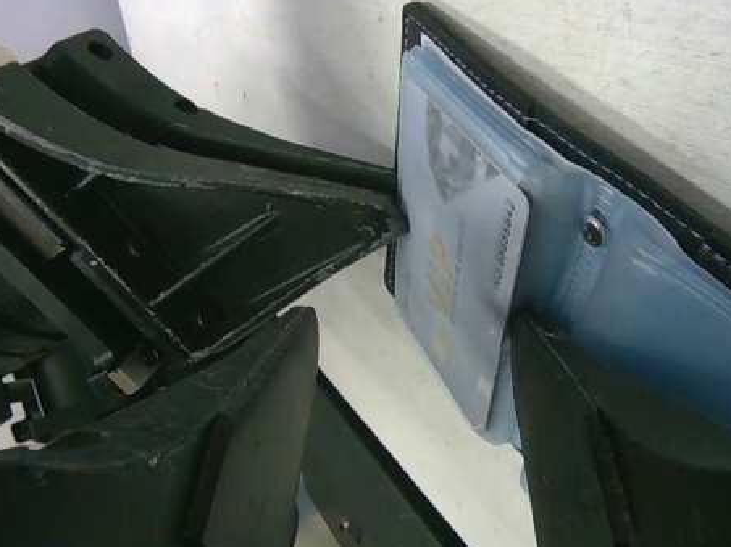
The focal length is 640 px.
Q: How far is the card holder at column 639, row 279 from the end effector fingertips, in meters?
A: 0.055
